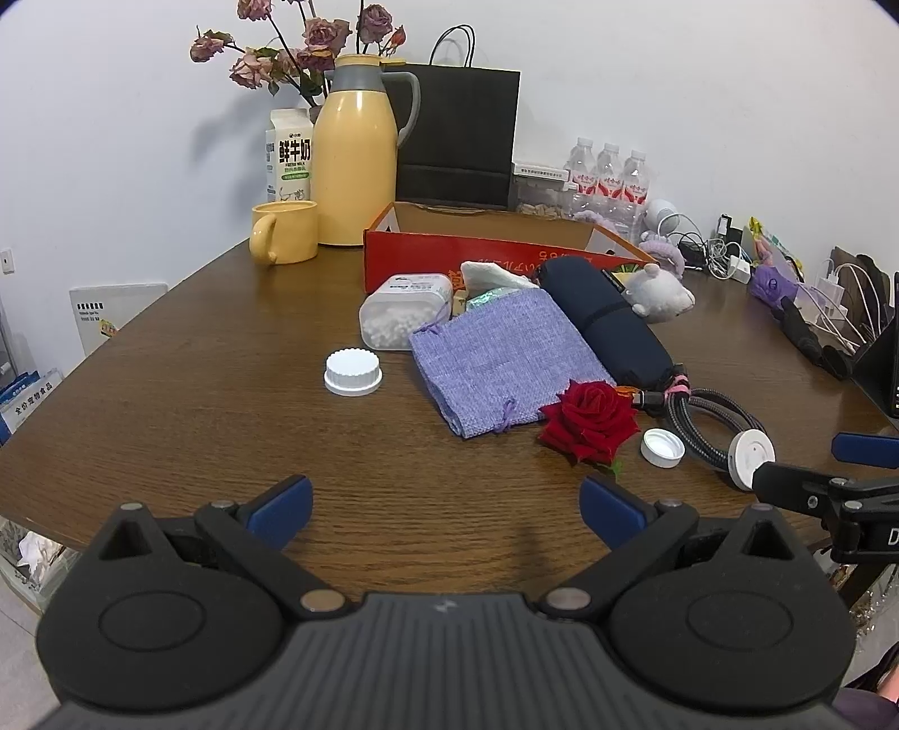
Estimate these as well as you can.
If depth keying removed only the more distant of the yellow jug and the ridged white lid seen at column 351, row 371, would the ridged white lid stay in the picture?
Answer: yes
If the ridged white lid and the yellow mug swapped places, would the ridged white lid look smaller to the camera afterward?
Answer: yes
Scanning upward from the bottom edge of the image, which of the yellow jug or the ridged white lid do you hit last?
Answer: the yellow jug
